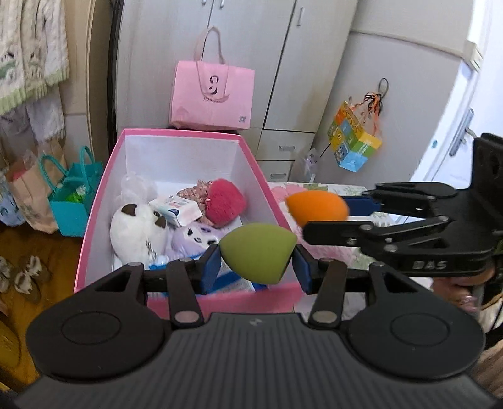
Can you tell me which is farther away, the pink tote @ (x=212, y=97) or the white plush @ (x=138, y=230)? The pink tote lies farther out.
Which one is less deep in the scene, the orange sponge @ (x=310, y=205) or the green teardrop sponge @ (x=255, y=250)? The green teardrop sponge sits closer.
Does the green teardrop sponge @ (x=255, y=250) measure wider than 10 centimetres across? no
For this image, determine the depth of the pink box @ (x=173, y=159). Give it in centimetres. Around 38.1 centimetres.
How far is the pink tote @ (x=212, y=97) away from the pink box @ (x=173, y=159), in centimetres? Estimated: 54.1 centimetres.
